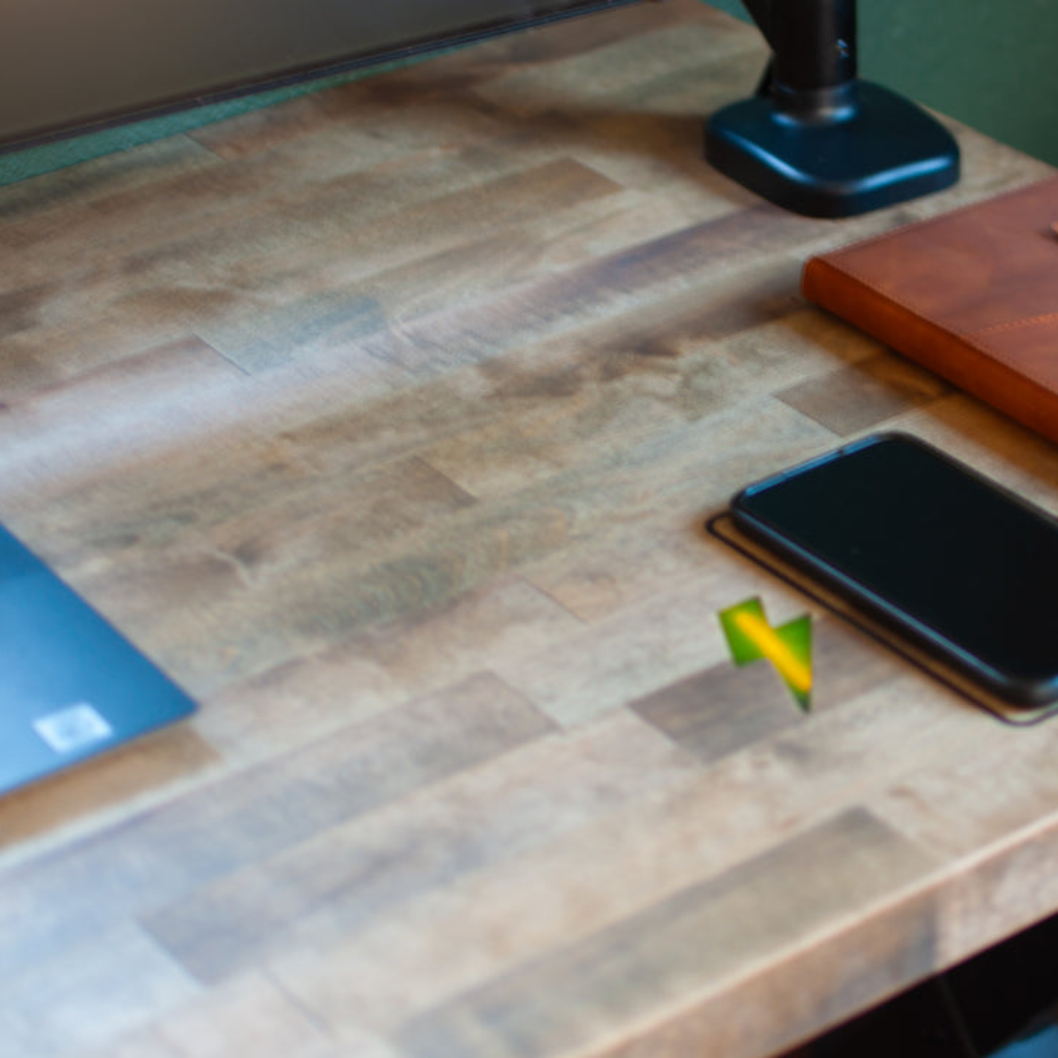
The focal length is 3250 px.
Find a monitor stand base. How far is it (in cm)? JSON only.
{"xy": [833, 150], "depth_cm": 136.9}
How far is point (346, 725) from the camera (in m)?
1.067
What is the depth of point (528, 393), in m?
1.231
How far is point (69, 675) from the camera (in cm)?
107.9
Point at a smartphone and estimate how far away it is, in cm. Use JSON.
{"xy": [963, 573], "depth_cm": 112.1}
